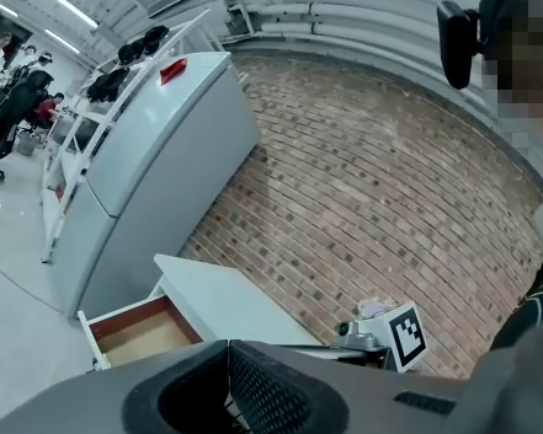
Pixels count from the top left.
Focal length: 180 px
Q: Tell me the distance from the camera to the drawer @ 139,330.
Options: 3.8 inches | 17.0 inches | 1.8 inches | 8.0 inches
A: 17.0 inches
Q: What is the distance between the camera and the grey cabinet @ 152,148?
Options: 45.6 inches | 25.2 inches
A: 25.2 inches
Q: camera to pixel 264,101 distance pls
Options: 80.5 inches | 55.1 inches | 117.7 inches
A: 55.1 inches
Q: the depth at pixel 237,105?
Options: 34.8 inches | 13.4 inches | 8.4 inches | 21.6 inches
A: 34.8 inches
